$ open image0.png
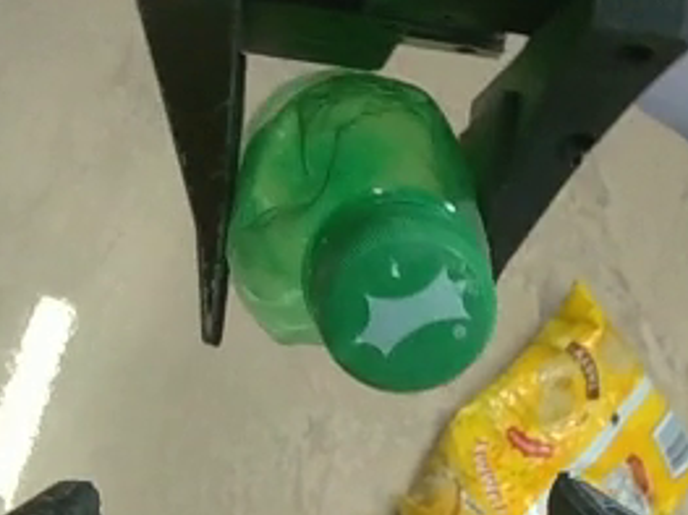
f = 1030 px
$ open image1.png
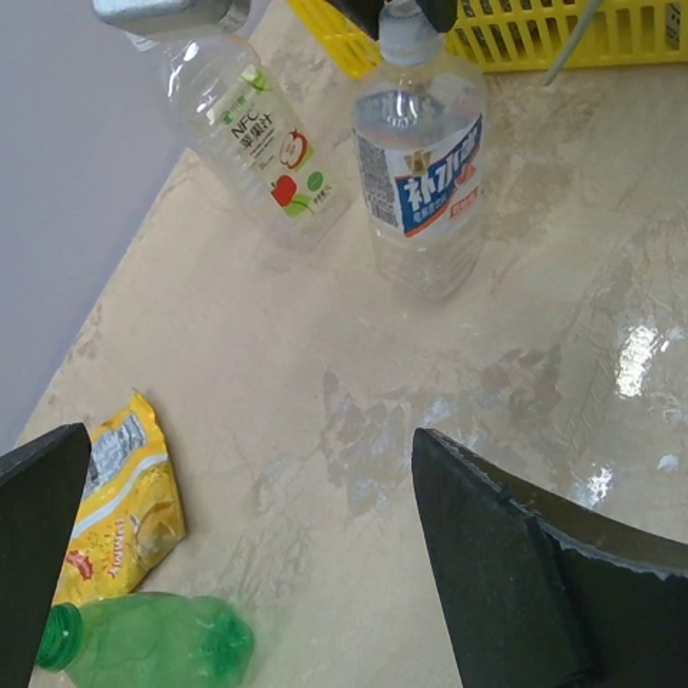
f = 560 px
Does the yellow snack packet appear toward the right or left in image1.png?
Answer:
Left
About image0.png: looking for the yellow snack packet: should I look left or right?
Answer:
Right
